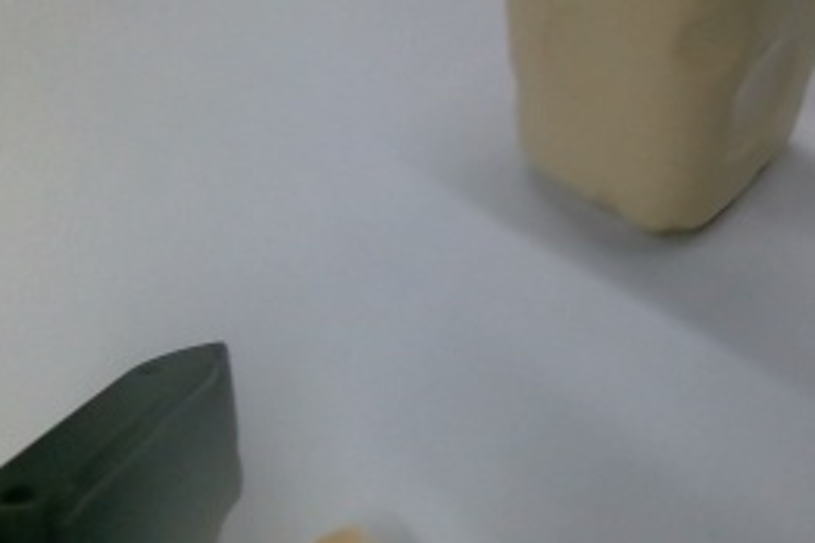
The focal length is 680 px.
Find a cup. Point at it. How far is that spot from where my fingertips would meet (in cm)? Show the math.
Where the fingertips would meet: at (542, 362), depth ≈ 11.2 cm
Cup: at (672, 76), depth ≈ 17.6 cm
Forward = object depth − fingertip depth = 17.6 − 11.2 = 6.4 cm
Right of the fingertips ≈ 3.9 cm
Down from the fingertips ≈ -7.1 cm
Total distance = √(forward² + right² + down²) = √(6.4² + 3.9² + (-7.1)²) = 10.3 cm
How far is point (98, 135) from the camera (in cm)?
30.0
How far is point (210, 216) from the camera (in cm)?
26.1
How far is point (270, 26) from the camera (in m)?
0.34
